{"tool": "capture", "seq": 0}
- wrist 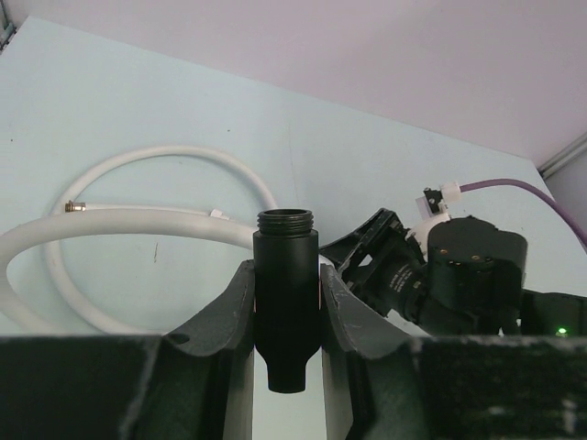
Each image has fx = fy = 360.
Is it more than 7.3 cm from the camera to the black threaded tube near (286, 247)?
Yes
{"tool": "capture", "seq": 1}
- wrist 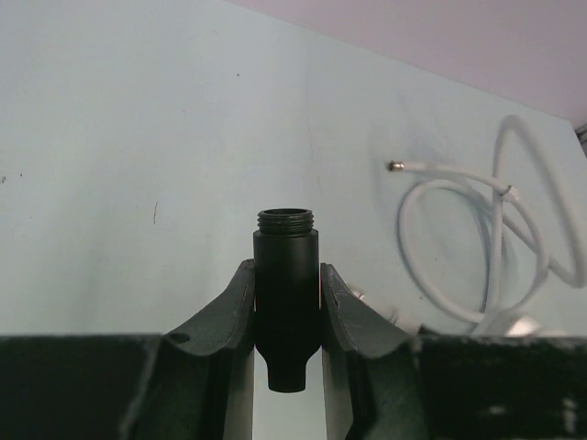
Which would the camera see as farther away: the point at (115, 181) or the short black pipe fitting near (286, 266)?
The point at (115, 181)
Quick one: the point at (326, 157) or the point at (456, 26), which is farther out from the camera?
The point at (456, 26)
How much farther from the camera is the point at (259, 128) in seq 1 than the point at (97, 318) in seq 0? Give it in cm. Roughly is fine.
12 cm
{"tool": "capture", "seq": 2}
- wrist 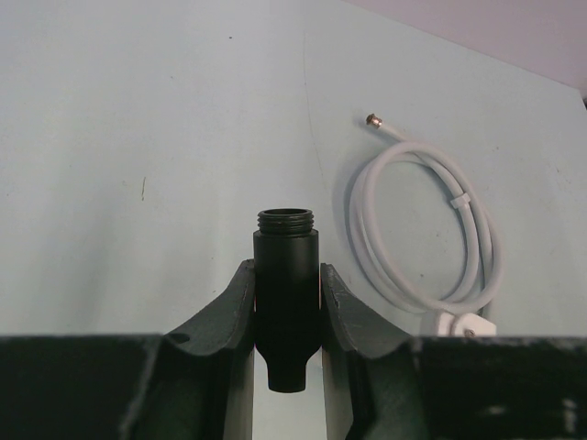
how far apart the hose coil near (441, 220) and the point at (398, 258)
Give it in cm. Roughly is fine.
10 cm
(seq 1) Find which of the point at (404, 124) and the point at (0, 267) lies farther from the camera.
The point at (404, 124)
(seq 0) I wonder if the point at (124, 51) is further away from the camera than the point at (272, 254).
Yes
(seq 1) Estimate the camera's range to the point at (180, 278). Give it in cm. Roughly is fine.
35 cm
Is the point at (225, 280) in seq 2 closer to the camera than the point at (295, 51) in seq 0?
Yes
